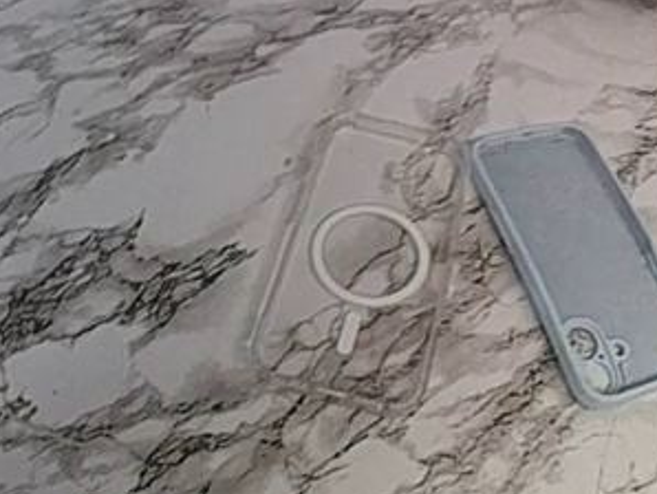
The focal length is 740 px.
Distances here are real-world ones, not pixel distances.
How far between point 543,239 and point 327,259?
10.8 centimetres

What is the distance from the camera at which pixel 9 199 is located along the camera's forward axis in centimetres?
34.7

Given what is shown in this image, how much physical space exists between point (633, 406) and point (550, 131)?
0.156 meters

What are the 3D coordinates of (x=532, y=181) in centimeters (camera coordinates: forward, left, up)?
(37.7, -10.6, 3.2)

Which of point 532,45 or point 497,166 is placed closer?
point 497,166

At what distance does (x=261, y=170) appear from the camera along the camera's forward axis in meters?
0.371

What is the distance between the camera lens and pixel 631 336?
0.335 m

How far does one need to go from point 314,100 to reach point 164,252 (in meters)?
0.123

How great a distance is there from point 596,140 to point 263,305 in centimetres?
21.4

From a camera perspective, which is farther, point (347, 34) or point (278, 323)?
point (347, 34)

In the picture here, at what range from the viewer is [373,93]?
40.7 centimetres

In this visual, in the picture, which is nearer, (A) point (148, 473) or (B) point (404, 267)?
(A) point (148, 473)

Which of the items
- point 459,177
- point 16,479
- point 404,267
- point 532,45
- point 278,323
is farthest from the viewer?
point 532,45

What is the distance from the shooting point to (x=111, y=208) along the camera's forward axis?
1.148ft

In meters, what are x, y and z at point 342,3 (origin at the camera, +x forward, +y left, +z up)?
(0.447, -0.011, 0.151)

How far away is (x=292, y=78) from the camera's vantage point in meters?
0.407

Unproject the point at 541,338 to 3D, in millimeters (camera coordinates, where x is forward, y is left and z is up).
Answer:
(335, -99, -42)

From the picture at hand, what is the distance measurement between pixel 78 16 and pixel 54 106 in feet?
0.257

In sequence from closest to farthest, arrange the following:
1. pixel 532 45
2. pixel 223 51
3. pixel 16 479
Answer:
pixel 16 479
pixel 223 51
pixel 532 45

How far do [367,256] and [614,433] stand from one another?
14.0 centimetres

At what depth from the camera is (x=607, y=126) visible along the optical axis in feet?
1.347

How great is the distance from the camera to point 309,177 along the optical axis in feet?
1.214

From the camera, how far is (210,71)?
1.329ft
